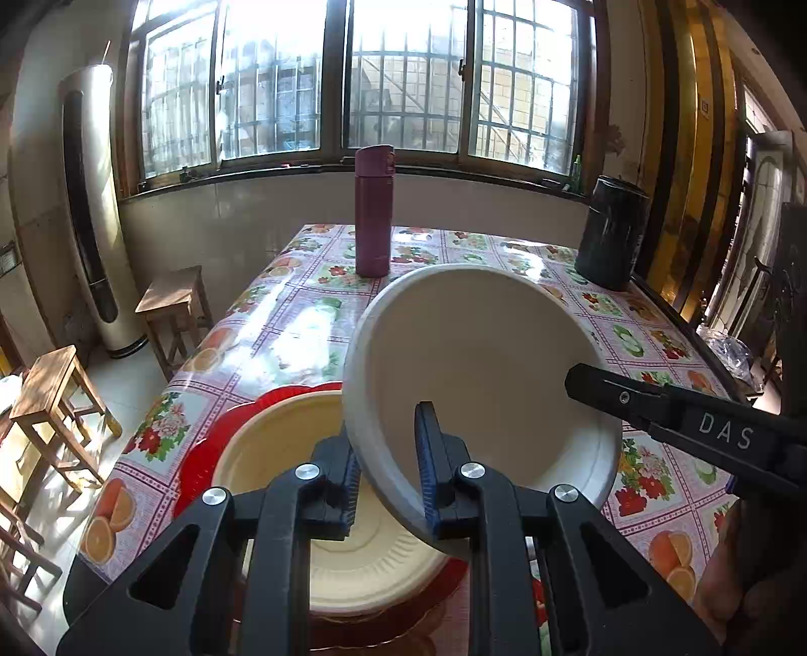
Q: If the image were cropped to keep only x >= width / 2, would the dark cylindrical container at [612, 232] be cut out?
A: no
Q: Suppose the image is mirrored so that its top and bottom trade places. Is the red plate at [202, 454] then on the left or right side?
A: left
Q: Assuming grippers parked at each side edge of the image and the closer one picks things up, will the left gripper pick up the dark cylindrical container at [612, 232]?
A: no
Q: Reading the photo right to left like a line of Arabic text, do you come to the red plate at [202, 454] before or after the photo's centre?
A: after
